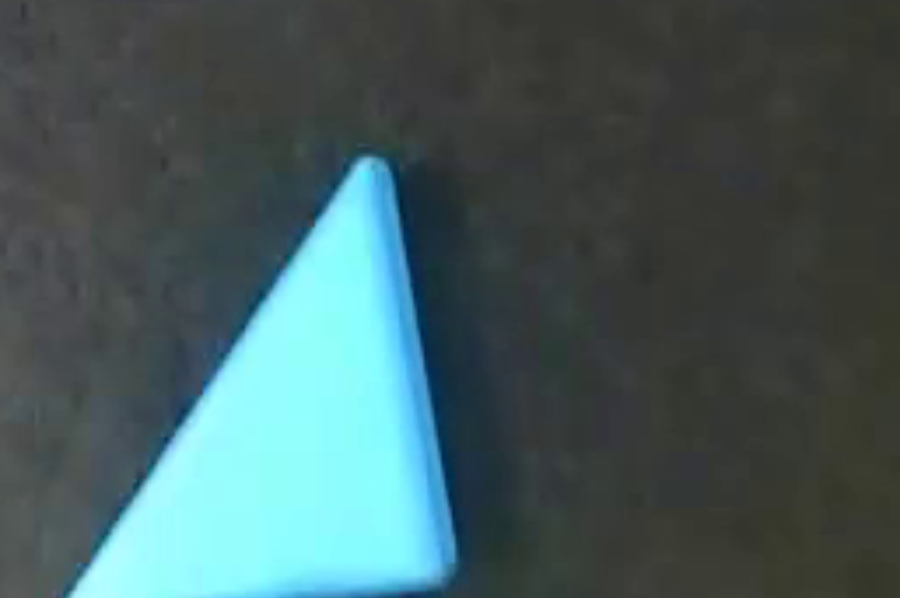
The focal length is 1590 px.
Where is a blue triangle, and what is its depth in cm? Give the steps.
Location: (295, 487)
Edges: (207, 385), (455, 549)
Size in the image = √((455 - 207)² + (549 - 385)²) = 297 px
Actual size ≈ 2.3 cm
Depth = focal length · actual size / size in the image = 1590 · 2.3 / 297 = 12.3 cm
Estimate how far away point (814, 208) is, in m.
0.117
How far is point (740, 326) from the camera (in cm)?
11.9
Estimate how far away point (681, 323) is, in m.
0.121
